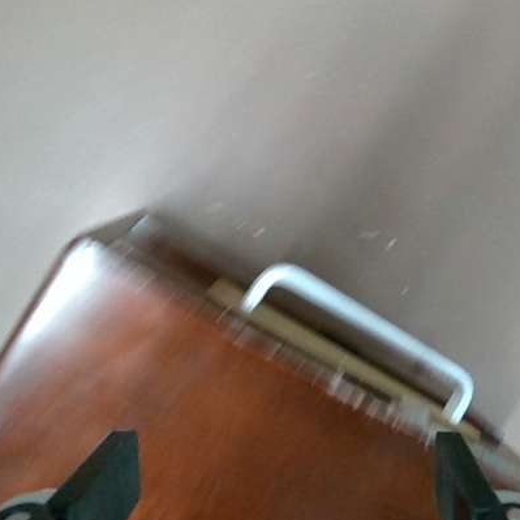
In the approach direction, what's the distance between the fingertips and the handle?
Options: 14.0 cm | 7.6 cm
14.0 cm

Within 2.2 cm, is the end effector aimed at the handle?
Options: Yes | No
No

